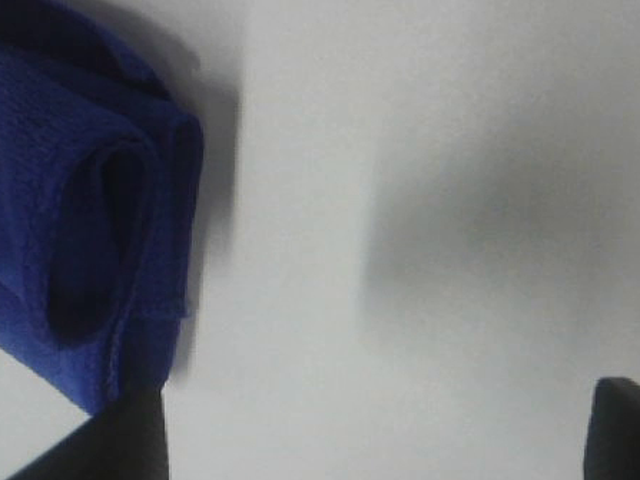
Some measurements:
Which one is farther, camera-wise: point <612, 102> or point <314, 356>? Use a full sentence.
Measured from the camera, the farther of point <612, 102> and point <314, 356> is point <314, 356>.
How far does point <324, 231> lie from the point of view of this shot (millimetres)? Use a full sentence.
The depth at point <324, 231> is 160 mm.
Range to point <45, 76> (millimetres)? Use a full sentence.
The z-distance from the camera to point <45, 76> is 148 mm.
